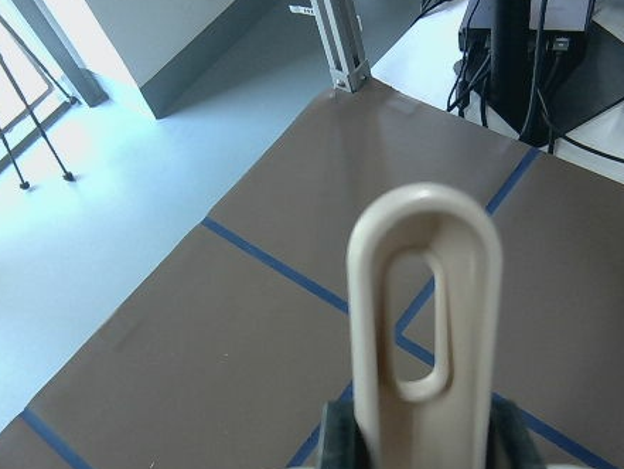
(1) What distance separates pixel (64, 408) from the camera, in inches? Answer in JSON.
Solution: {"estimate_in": 23.6}
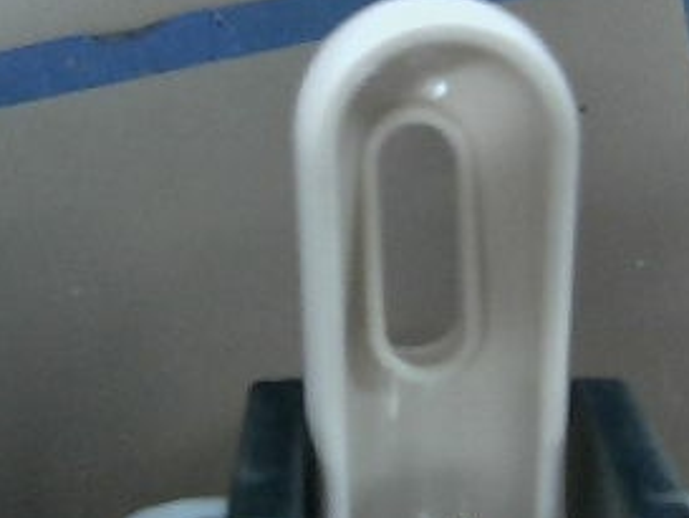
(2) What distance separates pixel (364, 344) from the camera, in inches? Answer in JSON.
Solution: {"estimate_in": 6.3}
